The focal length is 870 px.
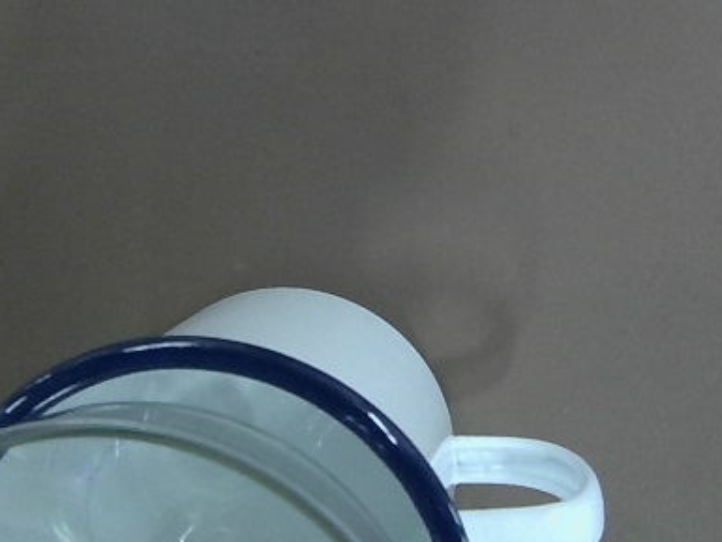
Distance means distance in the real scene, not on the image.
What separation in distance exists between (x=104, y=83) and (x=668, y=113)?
6.69 inches

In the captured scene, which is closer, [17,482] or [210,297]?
[17,482]

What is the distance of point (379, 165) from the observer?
0.262 m

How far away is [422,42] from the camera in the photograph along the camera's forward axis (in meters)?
0.258

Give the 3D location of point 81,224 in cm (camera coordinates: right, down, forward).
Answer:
(-8.7, -1.5, 27.2)

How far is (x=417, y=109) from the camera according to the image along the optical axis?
0.260 meters

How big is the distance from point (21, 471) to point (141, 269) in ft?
0.326

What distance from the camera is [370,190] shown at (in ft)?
0.864

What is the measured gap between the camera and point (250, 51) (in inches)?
10.35

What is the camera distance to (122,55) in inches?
10.49

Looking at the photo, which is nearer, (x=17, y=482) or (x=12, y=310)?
(x=17, y=482)

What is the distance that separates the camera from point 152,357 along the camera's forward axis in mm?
176

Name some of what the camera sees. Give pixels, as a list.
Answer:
- cup [314,342]

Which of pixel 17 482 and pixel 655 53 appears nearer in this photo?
pixel 17 482

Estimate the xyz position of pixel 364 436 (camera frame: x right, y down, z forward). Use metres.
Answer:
(0.001, 0.032, 0.172)

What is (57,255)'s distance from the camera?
27.4 centimetres

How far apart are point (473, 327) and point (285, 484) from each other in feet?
0.352

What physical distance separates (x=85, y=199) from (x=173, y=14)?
0.063 m
